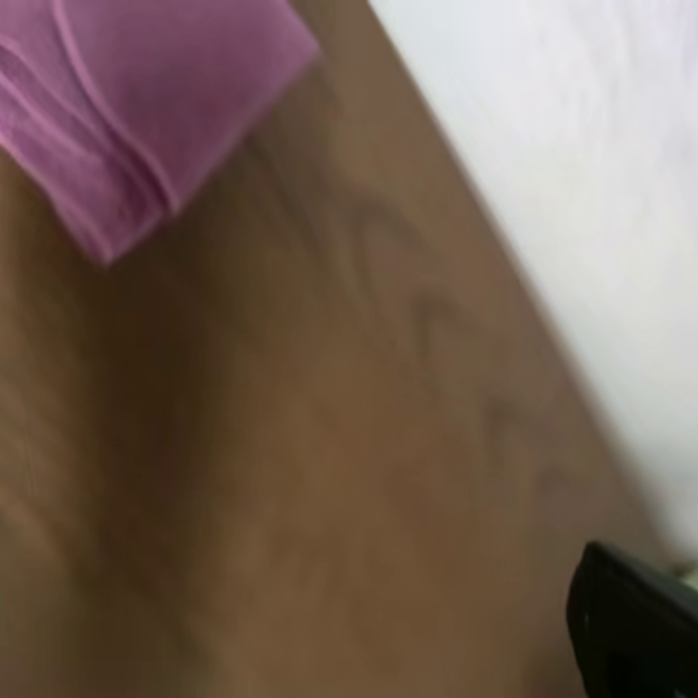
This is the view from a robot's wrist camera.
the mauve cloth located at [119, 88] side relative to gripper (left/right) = Left
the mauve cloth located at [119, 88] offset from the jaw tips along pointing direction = 0.20 m
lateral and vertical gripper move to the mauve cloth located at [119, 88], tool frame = 0.06 m left / 0.06 m up
